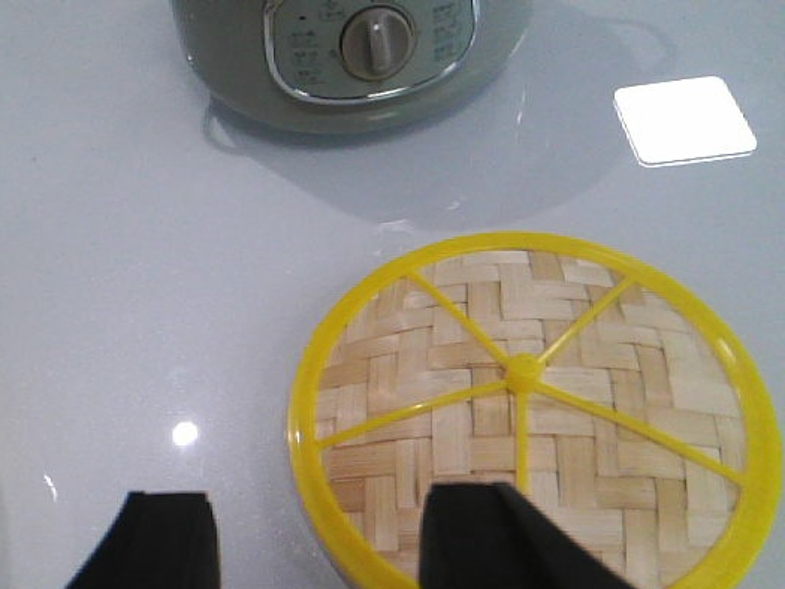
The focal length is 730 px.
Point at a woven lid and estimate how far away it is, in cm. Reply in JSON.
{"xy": [464, 344], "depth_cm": 34.8}
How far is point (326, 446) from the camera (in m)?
0.344
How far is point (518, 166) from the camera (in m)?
0.464
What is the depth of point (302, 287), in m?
0.431
